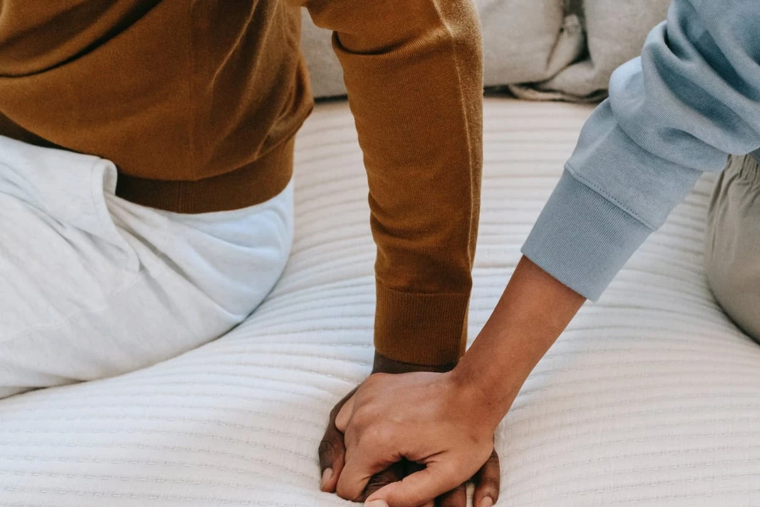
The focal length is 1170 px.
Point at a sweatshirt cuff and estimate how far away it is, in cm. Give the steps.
Position in the image: (583, 238)
Endpoints: (544, 206), (621, 267)
Size in pixels = sqrt((621 - 544)**2 + (267 - 206)**2) = 98 px
Physical size ~ 8.5 cm
Depth = focal length * physical size / size in pixels = 1170 * 8.5 / 98 = 101.5 cm
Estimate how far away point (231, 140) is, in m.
1.200
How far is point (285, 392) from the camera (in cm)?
114.4
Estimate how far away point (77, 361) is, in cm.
117.0
